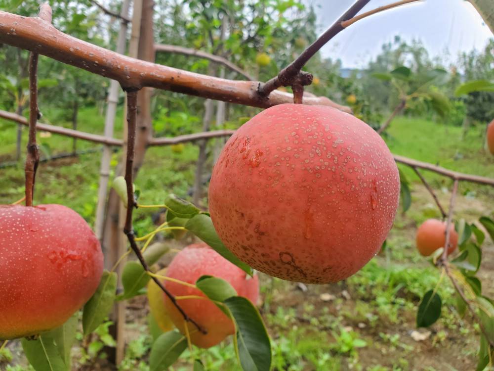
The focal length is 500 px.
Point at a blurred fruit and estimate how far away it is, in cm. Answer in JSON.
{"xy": [200, 307], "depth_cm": 42.3}
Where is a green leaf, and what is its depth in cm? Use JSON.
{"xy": [213, 239], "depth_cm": 30.8}
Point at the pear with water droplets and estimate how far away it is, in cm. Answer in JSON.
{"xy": [304, 193], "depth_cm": 23.0}
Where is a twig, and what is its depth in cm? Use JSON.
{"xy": [133, 203], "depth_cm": 31.0}
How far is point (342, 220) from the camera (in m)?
0.232
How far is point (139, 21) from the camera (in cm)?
52.6
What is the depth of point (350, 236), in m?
0.234
